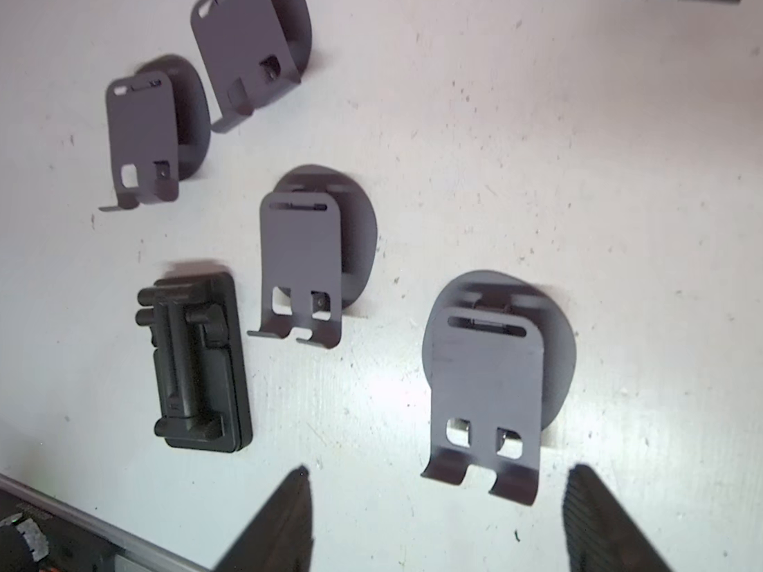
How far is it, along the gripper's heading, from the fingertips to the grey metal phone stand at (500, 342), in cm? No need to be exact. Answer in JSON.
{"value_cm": 13}

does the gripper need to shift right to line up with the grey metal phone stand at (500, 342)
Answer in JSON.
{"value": true}

